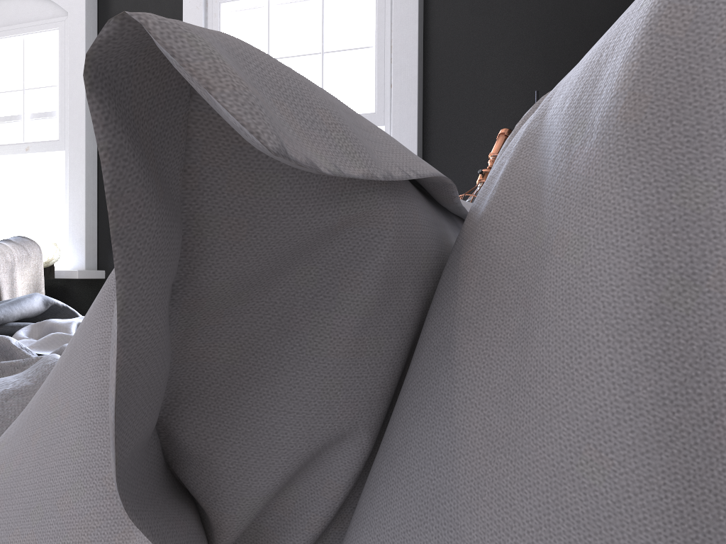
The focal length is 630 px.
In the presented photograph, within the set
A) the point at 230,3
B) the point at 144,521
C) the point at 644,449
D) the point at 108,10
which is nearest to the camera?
the point at 644,449

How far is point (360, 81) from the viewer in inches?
171

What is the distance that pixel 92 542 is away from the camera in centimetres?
37

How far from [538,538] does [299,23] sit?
4.72 m

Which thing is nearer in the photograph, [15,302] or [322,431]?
[322,431]

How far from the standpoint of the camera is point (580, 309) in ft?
0.80

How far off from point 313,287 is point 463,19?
4.30 metres

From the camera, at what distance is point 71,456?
401 millimetres

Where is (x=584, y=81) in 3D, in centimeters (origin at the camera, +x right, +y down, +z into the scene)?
(10, -9, 29)

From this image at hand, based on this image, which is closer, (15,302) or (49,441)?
(49,441)

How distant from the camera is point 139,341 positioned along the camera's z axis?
9.3 inches

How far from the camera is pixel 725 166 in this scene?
0.73ft

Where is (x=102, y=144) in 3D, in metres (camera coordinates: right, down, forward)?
(-0.08, -0.04, 0.19)

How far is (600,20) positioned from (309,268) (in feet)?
13.8

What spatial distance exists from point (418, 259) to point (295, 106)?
144mm

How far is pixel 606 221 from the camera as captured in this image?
0.24 m

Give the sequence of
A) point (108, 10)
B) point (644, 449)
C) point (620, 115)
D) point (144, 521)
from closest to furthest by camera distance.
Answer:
point (644, 449) < point (620, 115) < point (144, 521) < point (108, 10)

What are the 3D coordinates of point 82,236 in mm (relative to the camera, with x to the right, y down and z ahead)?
(-2280, -388, 5110)

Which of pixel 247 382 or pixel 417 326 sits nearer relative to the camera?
pixel 247 382

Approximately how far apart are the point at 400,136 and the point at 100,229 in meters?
2.70

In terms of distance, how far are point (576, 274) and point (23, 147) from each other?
6.02 metres

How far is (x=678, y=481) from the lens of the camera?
0.22 metres

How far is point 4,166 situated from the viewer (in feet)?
18.2
